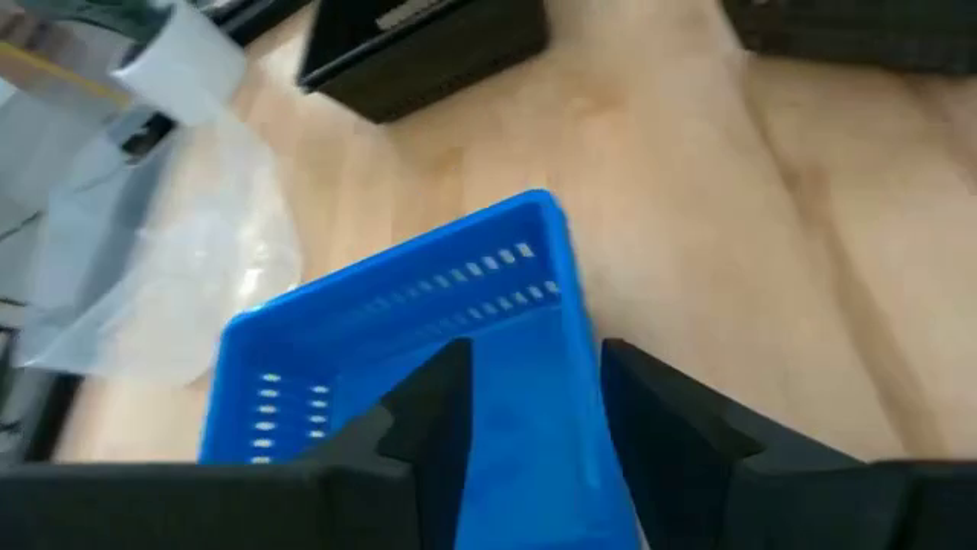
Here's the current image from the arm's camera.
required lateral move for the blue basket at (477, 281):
left
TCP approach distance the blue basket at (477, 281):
8.8 cm
